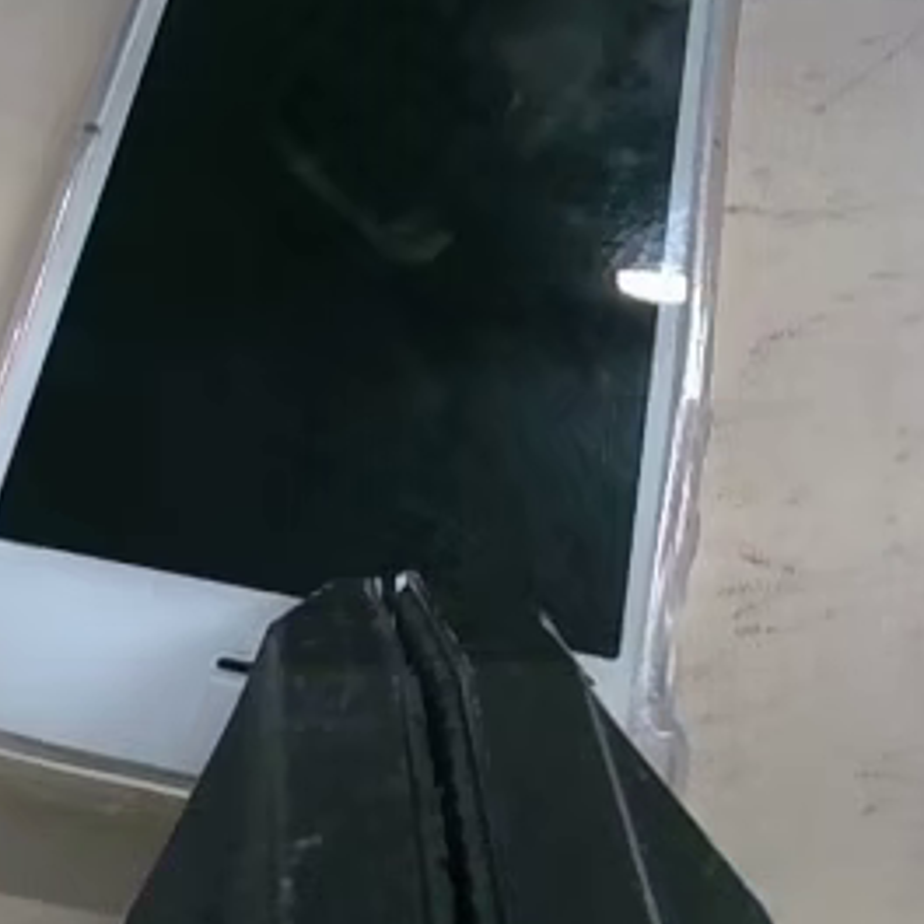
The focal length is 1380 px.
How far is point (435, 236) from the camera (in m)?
0.120
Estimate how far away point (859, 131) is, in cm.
12.9
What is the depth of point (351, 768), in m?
0.071
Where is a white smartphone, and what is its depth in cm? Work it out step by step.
Location: (362, 316)
Opposite edges: (49, 228), (705, 313)
Size in pixels = sqrt((705 - 49)^2 + (313 - 228)^2) = 661 px
True size: about 5.8 cm
Distance = focal length * true size / size in pixels = 1380 * 5.8 / 661 = 12.1 cm
